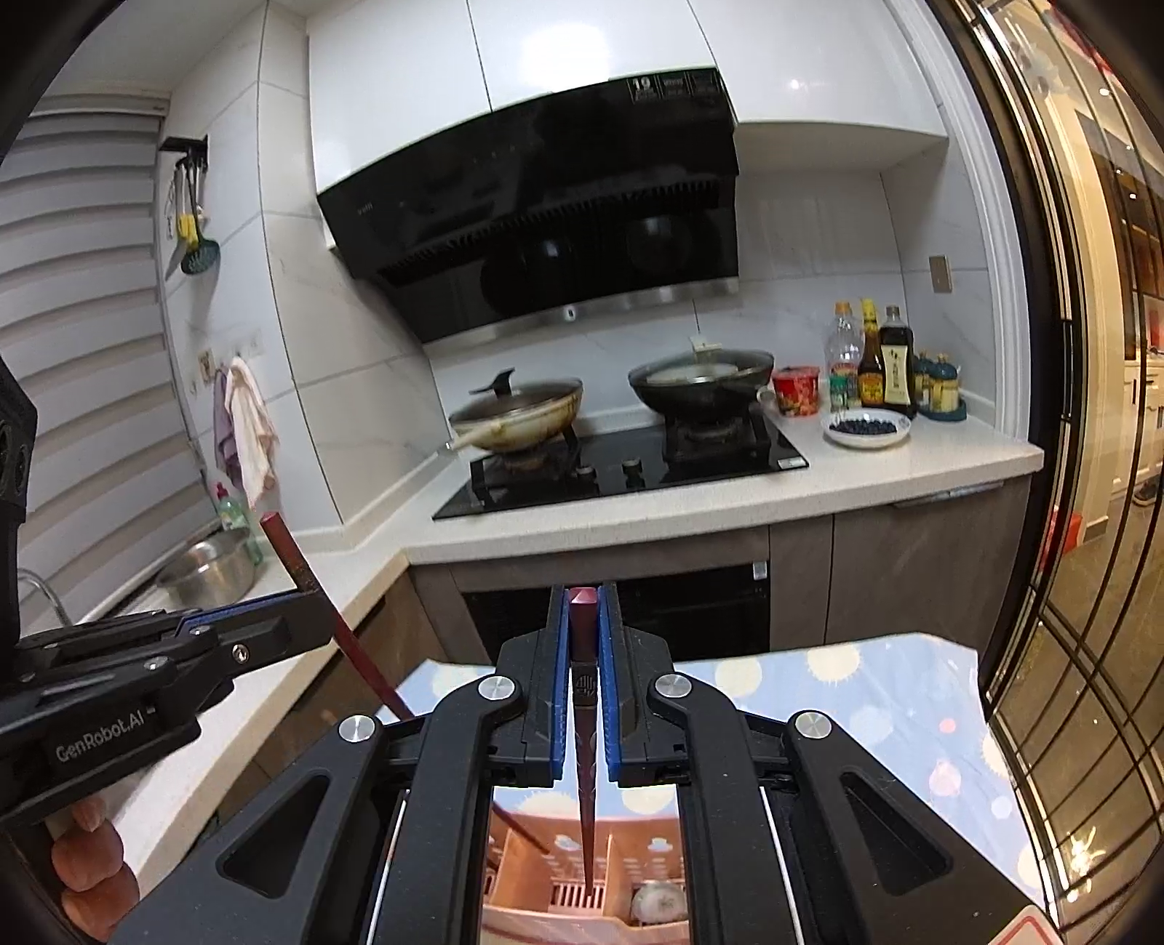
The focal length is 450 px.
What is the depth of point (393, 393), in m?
1.087
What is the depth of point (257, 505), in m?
0.867
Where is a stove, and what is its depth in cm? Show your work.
Location: (495, 487)
Opposite edges: (469, 480), (783, 435)
Span in pixels = sqrt((783 - 469)**2 + (480 - 435)**2) = 317 px
True span ~ 70.5 cm
Depth = focal length * true span / span in pixels = 450 * 70.5 / 317 = 100.1 cm
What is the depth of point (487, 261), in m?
1.011
